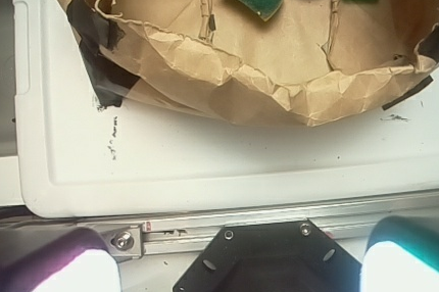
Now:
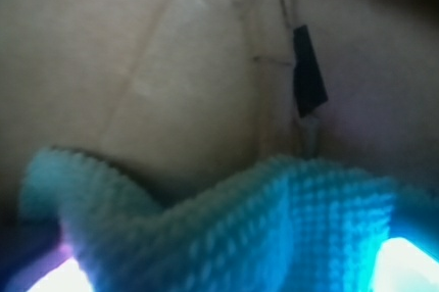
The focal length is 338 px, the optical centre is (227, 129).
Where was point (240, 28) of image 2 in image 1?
[200, 13]
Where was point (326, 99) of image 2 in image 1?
[215, 30]
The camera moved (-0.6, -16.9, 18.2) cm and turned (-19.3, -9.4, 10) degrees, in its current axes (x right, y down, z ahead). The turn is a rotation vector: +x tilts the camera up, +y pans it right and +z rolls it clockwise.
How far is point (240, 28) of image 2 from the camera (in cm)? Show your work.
Match in image 1: (200, 13)
Lens distortion: small
With the camera's turn undone = (200, 13) rotated by (19.3, 9.4, -10) degrees = (221, -133)
Shift in y = -133 - 28 = -161 px
Pixels from centre = -133 - 129 = -262 px
Depth = (focal length × move down - pixels from centre × move ahead) / shift = (338 × (-16.9) - (-262) × 18.2) / (-161) = (-5712.2 - (-4768.4)) / (-161) = -943.8 / (-161) = 5.9 cm
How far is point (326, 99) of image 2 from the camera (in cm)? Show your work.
Match in image 1: (215, 30)
Lens distortion: small
With the camera's turn undone = (215, 30) rotated by (19.3, 9.4, -10) degrees = (242, -114)
Shift in y = -114 - 99 = -213 px
Pixels from centre = -114 - 129 = -243 px
Depth = (focal length × move down - pixels from centre × move ahead) / shift = (338 × (-16.9) - (-243) × 18.2) / (-213) = (-5712.2 - (-4422.6)) / (-213) = -1289.6 / (-213) = 6.1 cm
